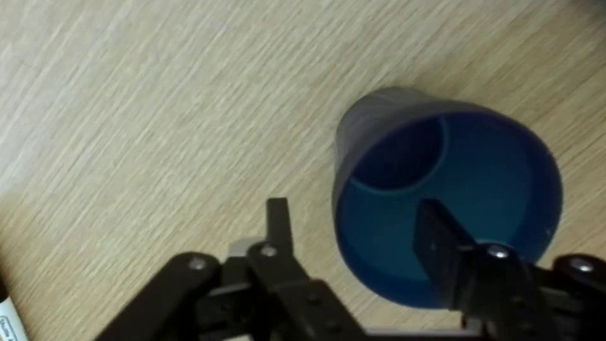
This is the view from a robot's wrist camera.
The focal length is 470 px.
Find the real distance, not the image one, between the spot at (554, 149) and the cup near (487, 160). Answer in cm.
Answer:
6.5
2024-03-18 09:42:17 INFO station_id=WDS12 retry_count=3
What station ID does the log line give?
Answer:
The station ID in the log line is WDS12.
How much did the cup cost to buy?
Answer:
I can't tell the cup's price from a photo.
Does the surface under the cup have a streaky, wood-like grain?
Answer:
Yes, it has a streaky, wood-like grain.
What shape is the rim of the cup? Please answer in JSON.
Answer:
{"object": "cup rim", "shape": "round"}
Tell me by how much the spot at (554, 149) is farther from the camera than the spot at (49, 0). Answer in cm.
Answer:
4.0
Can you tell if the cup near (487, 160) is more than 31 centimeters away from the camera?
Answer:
No.
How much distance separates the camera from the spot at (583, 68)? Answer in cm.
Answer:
22.7
